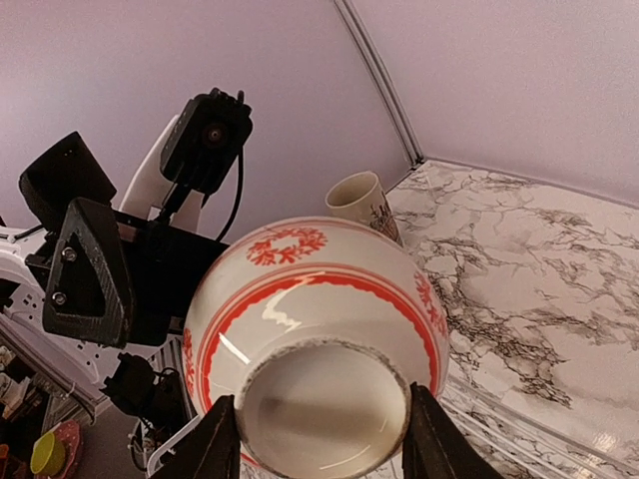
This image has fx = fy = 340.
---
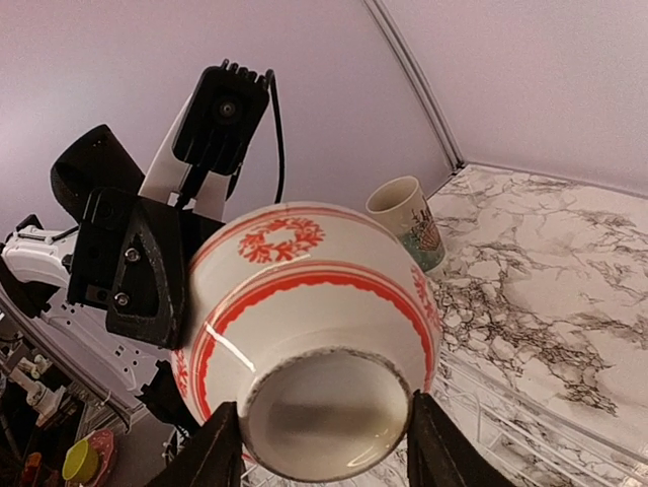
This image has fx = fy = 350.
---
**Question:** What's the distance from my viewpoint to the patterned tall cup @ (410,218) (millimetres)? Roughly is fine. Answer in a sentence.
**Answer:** The patterned tall cup @ (410,218) sits about 501 mm away.

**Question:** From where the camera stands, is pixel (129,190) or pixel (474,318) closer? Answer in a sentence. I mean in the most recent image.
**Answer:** The closer one is pixel (129,190).

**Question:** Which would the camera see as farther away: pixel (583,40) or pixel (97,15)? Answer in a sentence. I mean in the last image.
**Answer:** Pixel (97,15) lies farther out.

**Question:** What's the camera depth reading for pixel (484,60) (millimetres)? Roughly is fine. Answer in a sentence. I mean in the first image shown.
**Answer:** Its depth is about 480 mm.

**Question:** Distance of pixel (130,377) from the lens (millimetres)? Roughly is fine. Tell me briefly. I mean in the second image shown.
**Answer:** 439 mm, roughly.

